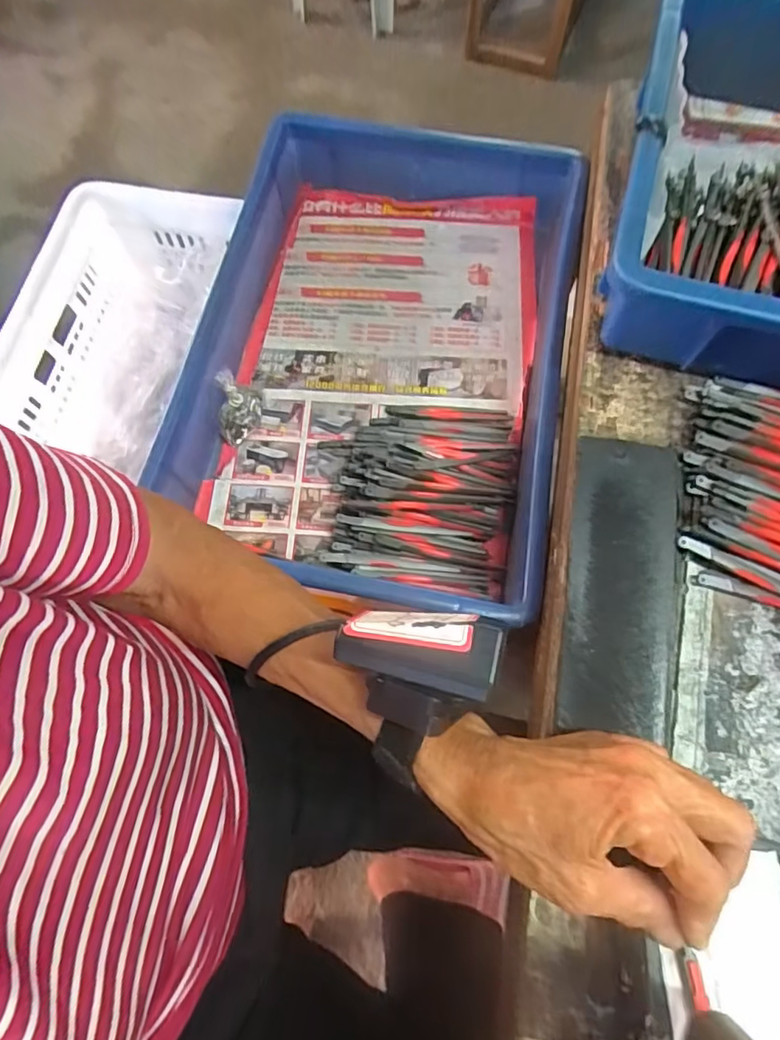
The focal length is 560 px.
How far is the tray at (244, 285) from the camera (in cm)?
46.1
